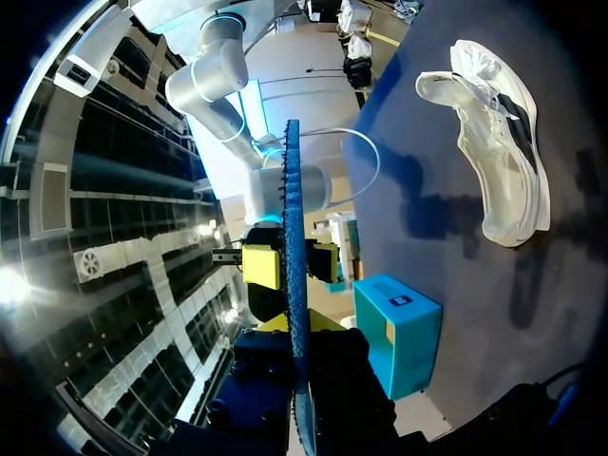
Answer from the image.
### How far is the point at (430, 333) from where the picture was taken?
Approximately 0.37 m

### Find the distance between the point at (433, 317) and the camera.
Approximately 0.37 m

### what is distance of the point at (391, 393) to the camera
Approximately 0.38 m

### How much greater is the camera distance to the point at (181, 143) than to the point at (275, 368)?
Approximately 4.78 m

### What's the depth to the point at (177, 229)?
Approximately 4.57 m

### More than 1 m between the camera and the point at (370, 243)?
Nope

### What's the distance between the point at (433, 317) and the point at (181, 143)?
Approximately 6.62 m

